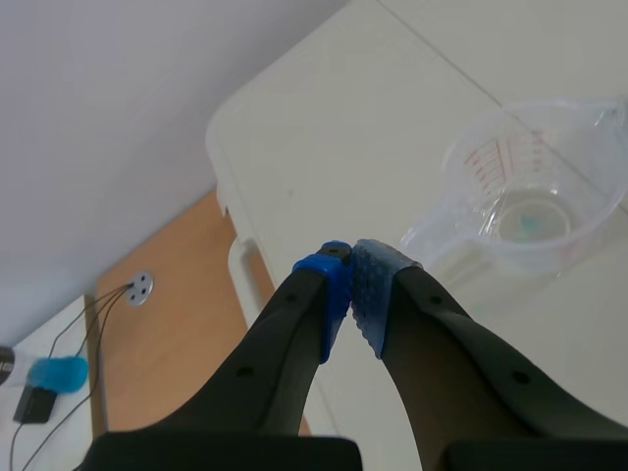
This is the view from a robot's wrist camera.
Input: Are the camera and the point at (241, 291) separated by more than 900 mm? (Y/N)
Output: N
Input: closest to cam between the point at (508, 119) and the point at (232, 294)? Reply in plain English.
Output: The nearer to the camera, of the point at (508, 119) and the point at (232, 294), is the point at (508, 119).
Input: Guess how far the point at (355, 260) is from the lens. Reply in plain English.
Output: The image puts the point at (355, 260) at a depth of 114 mm.
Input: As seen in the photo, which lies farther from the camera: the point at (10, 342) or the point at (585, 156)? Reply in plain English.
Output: Comparing how far the point at (10, 342) and the point at (585, 156) are from the camera, the farther is the point at (10, 342).
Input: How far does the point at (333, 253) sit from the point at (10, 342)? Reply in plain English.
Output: The distance from the point at (10, 342) to the point at (333, 253) is 1089 mm.
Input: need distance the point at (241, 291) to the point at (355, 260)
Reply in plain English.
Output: The actual distance between the point at (241, 291) and the point at (355, 260) is close to 291 mm.
